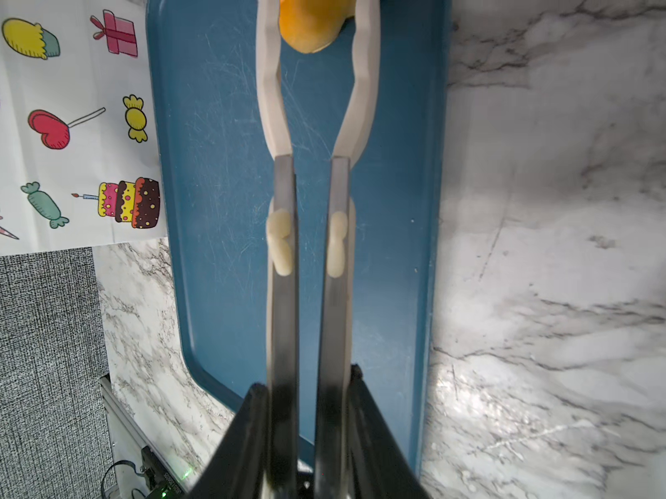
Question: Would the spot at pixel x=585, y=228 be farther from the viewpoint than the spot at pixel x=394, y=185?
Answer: No

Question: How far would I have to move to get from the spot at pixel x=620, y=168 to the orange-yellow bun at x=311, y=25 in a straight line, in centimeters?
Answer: 14 cm

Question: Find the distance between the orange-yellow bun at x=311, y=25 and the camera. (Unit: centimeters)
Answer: 14 cm

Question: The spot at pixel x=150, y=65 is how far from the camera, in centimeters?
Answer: 25 cm

